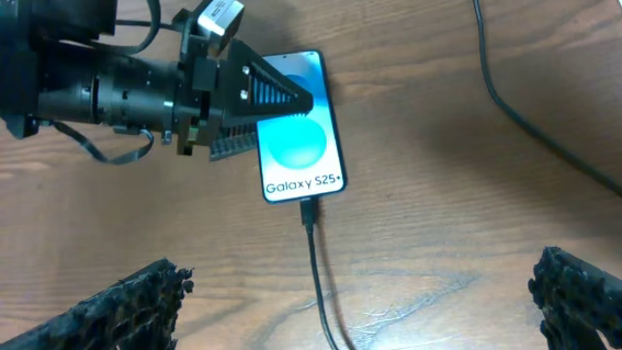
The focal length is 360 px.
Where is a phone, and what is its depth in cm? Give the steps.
Position in the image: (301, 160)
Opposite edges: (258, 131), (335, 119)
Size in pixels = √((335 − 258)² + (131 − 119)²) = 78 px
True size ≈ 7.5 cm
Distance from the camera = focal length × true size / size in pixels = 360 × 7.5 / 78 = 34.6 cm
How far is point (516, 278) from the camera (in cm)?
27.2
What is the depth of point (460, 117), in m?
0.321
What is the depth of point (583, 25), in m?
0.315
